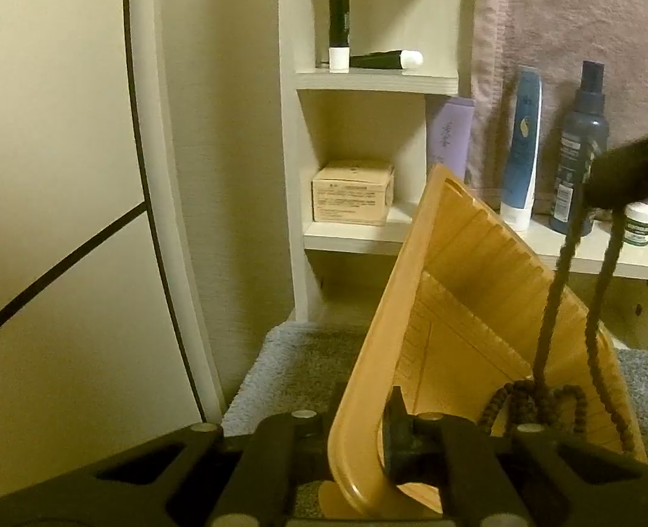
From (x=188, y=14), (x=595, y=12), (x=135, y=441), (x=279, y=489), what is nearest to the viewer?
(x=279, y=489)

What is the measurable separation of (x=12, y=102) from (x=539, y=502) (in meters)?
0.37

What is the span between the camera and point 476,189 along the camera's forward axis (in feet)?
1.32

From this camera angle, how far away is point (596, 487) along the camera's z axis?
57mm

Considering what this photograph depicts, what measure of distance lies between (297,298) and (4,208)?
0.27 meters

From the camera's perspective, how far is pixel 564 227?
1.197 ft

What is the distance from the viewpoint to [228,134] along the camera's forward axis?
1.513 ft

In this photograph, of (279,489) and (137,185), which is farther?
(137,185)

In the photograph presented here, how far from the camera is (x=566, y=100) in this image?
1.138ft

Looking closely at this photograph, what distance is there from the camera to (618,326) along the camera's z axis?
0.40 metres

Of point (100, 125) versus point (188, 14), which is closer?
point (100, 125)

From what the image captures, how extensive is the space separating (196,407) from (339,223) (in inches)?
13.89

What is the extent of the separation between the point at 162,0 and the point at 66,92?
0.16 m

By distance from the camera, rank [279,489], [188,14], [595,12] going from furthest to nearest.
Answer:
1. [188,14]
2. [595,12]
3. [279,489]

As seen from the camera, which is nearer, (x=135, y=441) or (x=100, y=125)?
(x=100, y=125)

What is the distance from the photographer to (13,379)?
0.29 metres

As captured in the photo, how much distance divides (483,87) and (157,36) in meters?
0.31

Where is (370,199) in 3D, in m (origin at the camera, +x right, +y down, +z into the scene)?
(0.039, -0.054, 0.383)

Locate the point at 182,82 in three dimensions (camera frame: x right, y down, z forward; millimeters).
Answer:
(-152, -190, 441)

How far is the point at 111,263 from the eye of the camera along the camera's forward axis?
1.345 feet

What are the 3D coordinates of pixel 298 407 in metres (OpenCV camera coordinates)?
(-0.021, 0.109, 0.337)

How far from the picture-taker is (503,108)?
36.6 centimetres

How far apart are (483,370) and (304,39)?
285 millimetres
